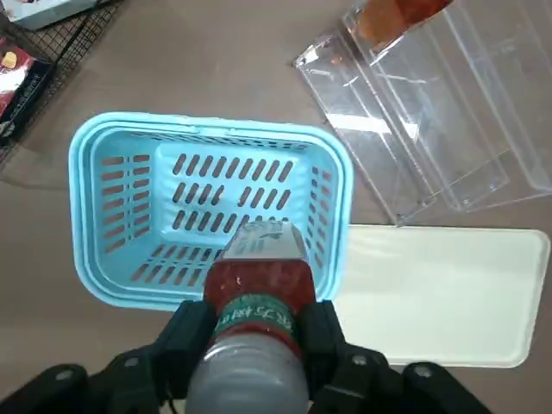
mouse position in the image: not in this picture
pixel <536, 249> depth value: 577 mm
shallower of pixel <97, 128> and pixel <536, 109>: pixel <97, 128>
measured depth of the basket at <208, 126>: 367 mm
